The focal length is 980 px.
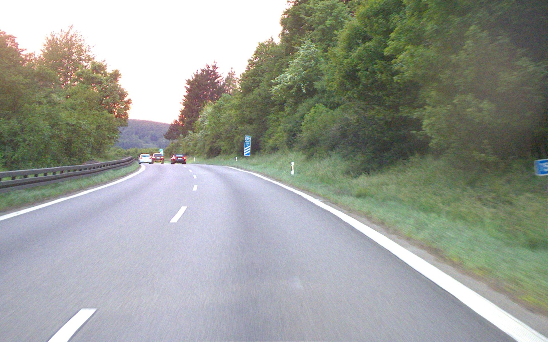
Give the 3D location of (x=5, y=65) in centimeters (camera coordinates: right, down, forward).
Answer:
(-1522, -580, 5582)

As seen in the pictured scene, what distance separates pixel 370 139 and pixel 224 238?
2615 cm

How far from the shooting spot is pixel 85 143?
204ft

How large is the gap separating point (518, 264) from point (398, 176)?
22725 mm

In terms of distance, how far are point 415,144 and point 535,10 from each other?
1474cm

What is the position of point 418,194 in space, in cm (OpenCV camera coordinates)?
(396, 73, 2642)

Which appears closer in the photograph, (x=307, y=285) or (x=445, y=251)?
(x=307, y=285)

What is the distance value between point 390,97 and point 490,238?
1042 inches

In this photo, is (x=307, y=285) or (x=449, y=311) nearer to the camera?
(x=449, y=311)

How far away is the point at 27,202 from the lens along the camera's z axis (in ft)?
89.9

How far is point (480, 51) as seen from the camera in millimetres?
22920

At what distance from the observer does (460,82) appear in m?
24.9

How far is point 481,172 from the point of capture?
1098 inches

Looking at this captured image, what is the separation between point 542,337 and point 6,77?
52425mm

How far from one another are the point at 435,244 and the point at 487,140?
44.6 ft

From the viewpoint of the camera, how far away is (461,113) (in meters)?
27.2

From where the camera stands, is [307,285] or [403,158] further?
[403,158]

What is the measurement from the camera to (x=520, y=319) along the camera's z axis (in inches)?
354

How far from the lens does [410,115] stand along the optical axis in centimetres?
3655

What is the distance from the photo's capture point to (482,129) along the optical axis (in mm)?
26664

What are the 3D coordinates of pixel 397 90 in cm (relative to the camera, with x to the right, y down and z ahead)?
(478, -293, 3728)

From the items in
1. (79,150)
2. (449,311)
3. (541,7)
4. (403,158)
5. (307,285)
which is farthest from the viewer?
(79,150)

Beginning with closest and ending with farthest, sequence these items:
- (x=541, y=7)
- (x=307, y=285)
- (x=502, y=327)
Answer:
(x=502, y=327) → (x=307, y=285) → (x=541, y=7)
